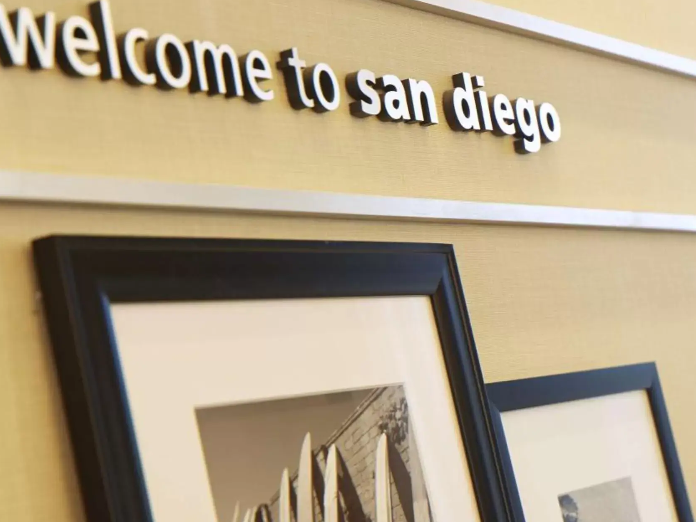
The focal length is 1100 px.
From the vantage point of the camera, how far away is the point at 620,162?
1.77 meters

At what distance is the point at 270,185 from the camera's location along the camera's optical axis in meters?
1.25

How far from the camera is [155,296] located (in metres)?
1.07

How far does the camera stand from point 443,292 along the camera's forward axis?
53.1 inches

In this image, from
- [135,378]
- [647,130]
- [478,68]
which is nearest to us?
[135,378]

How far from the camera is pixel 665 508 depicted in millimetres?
1629

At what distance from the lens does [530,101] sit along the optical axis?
1601 millimetres

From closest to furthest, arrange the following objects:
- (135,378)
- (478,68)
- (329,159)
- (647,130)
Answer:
(135,378)
(329,159)
(478,68)
(647,130)

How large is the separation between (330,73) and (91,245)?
418mm

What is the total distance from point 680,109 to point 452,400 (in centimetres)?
89

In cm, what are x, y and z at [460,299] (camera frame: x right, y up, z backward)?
(14, -5, -137)

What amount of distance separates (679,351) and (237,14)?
953mm

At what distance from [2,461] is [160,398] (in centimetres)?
16

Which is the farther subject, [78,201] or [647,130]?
[647,130]

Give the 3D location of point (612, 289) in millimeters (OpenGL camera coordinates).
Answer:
(413, -43, -1680)

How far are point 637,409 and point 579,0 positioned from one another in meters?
0.67

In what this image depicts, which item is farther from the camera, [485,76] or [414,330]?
[485,76]

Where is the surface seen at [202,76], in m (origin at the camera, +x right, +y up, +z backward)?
(-0.15, 0.19, -1.19)

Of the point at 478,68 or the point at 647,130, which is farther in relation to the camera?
the point at 647,130

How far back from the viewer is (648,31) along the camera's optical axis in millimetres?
1924

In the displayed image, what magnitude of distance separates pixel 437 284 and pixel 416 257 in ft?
0.16

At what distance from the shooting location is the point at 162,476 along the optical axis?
105 centimetres

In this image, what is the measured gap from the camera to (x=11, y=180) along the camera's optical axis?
3.35 feet
